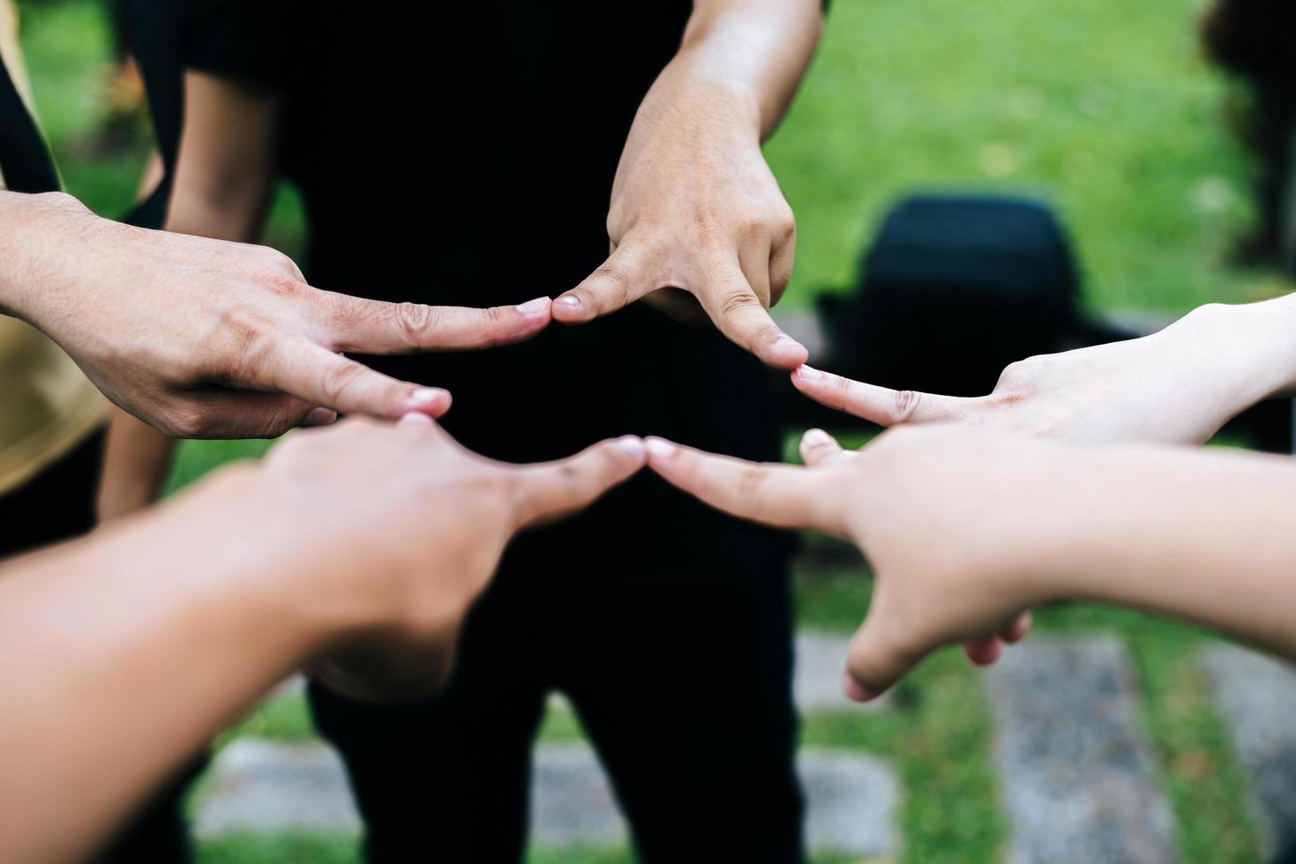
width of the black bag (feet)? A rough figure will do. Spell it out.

One foot.

